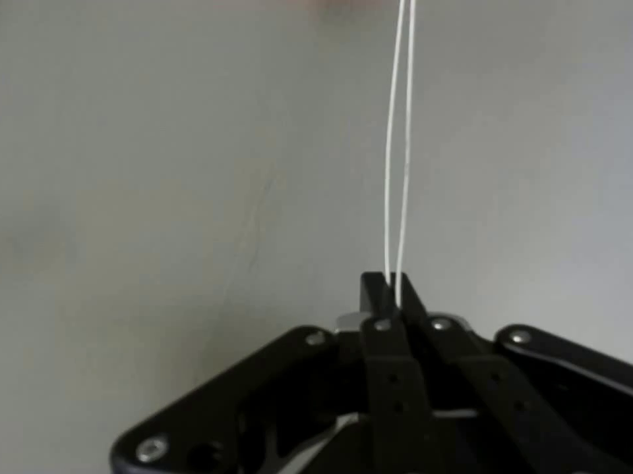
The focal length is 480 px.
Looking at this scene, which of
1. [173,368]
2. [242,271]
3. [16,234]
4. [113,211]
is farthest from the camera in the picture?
[242,271]

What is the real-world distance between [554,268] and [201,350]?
1.039ft

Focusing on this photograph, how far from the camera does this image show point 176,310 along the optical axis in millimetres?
390

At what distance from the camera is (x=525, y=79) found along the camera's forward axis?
1.541 ft

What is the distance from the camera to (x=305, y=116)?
50.5 centimetres

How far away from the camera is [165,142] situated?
1.091ft

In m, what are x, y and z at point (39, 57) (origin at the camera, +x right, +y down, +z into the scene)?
(-0.135, -0.088, 0.232)

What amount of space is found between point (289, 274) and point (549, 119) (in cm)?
27.8

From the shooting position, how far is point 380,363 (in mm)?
104

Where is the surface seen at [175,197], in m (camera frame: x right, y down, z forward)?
(-0.105, -0.030, 0.356)

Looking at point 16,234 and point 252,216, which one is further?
point 252,216

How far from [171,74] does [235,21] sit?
0.089 m

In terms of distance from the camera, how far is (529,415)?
8.8 cm

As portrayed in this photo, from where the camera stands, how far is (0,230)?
0.759 feet

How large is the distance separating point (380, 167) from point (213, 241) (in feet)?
0.579

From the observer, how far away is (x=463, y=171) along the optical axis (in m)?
0.455

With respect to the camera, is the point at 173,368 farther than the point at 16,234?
Yes
